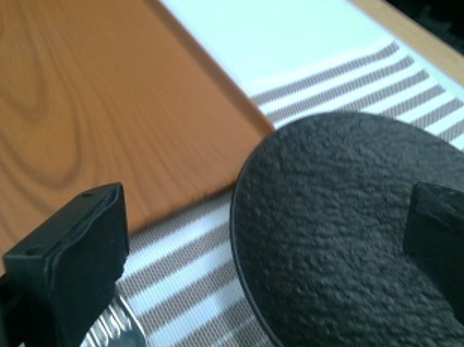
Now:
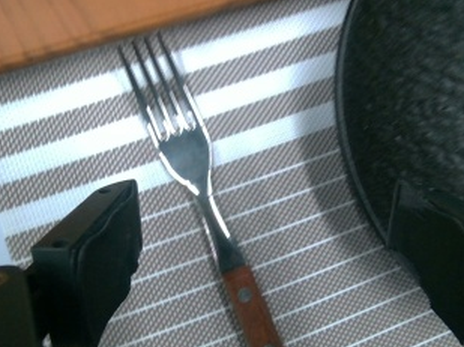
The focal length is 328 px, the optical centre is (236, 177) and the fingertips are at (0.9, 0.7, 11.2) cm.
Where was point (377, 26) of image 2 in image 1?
[254, 215]
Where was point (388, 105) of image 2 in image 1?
[281, 267]
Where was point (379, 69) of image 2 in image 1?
[266, 243]
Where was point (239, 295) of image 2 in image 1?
out of view
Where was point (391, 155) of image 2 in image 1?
[296, 305]
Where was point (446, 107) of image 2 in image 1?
[326, 256]
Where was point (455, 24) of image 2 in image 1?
[309, 201]
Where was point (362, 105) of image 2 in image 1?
[261, 272]
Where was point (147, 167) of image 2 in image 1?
out of view
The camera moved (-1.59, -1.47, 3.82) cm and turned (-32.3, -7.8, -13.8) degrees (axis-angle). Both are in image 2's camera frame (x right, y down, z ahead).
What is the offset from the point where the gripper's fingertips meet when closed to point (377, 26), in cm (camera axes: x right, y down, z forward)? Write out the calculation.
Match in image 1: (254, 215)
Lens distortion: small
Corrected for the turn = (254, 215) rotated by (32.3, 7.8, 13.8) degrees = (318, 30)
Parallax in x = 318 − 377 = -59 px
Pixels from centre = 318 − 236 = 82 px
Depth = (focal length × move right − pixels from centre × move ahead) ÷ parallax = (328 × (-1.59) − 82 × 3.82) ÷ (-59) = (-521.52 − 313.24) ÷ (-59) = -834.76 ÷ (-59) = 14.1 cm
Right of the camera = (x − centre x) × depth ÷ focal length = (377 − 236) × 14.1 ÷ 328 = 6.1 cm
Down from the camera = (y − centre y) × depth ÷ focal length = (26 − 177) × 14.1 ÷ 328 = -6.5 cm
From the fingertips = (right, down, depth) − fingertips = (6.1, -6.5, 14.1) − (0.9, 0.7, 11.2) = (5.2, -7.2, 2.9) cm
Between the fingers? no
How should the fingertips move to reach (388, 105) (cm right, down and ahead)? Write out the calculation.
Match in image 1: (281, 267)
Lens distortion: small
Corrected for the turn = (281, 267) rotated by (32.3, 7.8, 13.8) degrees = (328, 93)
Parallax in x = 328 − 388 = -60 px
Pixels from centre = 328 − 236 = 92 px
Depth = (focal length × move right − pixels from centre × move ahead) ÷ parallax = (328 × (-1.59) − 92 × 3.82) ÷ (-60) = (-521.52 − 351.44) ÷ (-60) = -872.96 ÷ (-60) = 14.5 cm
Right of the camera = (x − centre x) × depth ÷ focal length = (388 − 236) × 14.5 ÷ 328 = 6.7 cm
Down from the camera = (y − centre y) × depth ÷ focal length = (105 − 177) × 14.5 ÷ 328 = -3.2 cm
From the fingertips = (right, down, depth) − fingertips = (6.7, -3.2, 14.5) − (0.9, 0.7, 11.2) = (5.8, -3.9, 3.3) cm
Between the fingers? no
